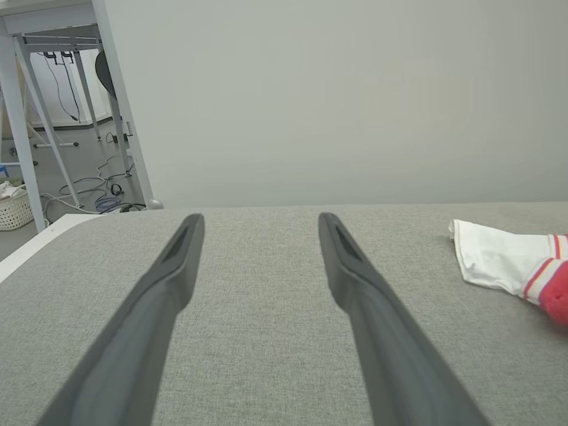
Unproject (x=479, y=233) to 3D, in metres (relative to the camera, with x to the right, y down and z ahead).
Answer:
(0.222, 0.023, 0.351)

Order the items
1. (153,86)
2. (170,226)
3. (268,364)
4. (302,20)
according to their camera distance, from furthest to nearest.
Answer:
(153,86), (302,20), (170,226), (268,364)

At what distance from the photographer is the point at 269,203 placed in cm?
73.2

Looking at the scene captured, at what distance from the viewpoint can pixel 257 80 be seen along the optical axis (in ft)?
1.903

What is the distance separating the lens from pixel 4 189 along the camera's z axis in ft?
3.503

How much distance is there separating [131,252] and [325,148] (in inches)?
17.95

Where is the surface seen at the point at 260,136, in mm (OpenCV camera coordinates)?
(-53, -174, 642)

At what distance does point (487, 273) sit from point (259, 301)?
0.233 m

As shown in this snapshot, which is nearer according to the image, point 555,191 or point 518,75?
point 518,75

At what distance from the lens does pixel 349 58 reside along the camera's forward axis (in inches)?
21.73

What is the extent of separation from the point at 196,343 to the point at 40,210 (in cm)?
110.2

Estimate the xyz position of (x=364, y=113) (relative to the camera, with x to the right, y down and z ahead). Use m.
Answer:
(0.164, -0.206, 0.605)

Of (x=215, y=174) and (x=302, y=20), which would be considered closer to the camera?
(x=302, y=20)

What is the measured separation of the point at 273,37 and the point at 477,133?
0.451 meters

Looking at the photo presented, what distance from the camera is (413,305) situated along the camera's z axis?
0.279 meters

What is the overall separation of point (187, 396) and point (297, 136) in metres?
0.538

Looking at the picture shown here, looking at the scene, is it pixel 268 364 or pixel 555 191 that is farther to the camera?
pixel 555 191

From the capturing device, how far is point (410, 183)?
2.230ft

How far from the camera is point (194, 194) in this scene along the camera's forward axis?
736 mm

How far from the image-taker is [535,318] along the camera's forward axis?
0.269m

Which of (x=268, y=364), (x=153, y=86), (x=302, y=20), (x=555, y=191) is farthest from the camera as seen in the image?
(x=555, y=191)

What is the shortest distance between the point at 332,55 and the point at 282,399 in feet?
1.841

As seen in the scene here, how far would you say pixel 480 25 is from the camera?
514mm
